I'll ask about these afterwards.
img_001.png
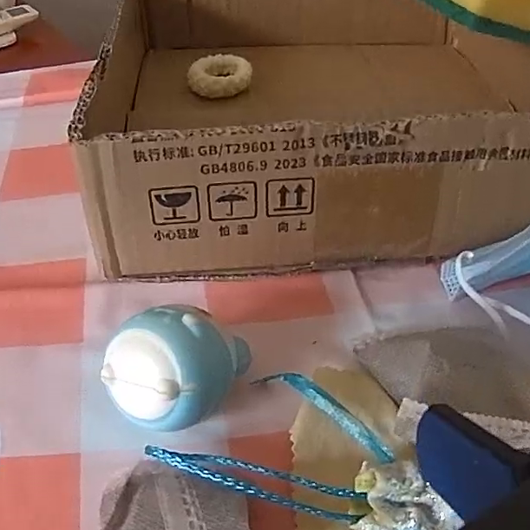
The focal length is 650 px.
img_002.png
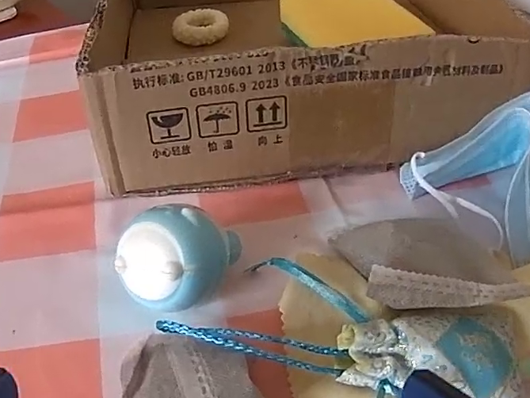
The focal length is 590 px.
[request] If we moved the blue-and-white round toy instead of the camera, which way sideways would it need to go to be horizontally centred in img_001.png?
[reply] right
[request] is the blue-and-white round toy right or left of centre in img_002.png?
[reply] left
